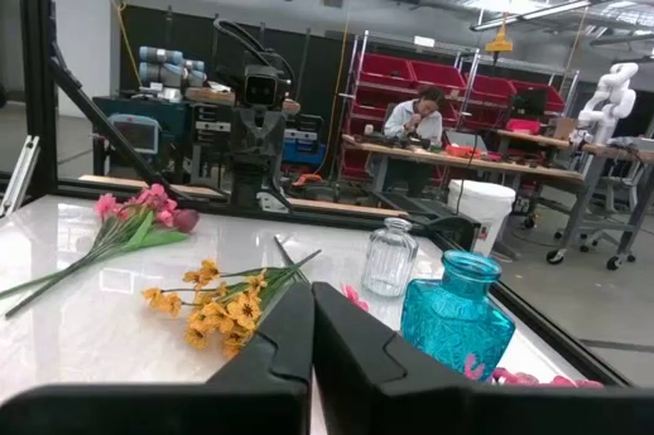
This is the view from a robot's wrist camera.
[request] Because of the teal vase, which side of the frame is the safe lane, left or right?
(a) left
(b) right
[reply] a
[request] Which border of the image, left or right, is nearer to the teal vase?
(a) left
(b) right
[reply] b
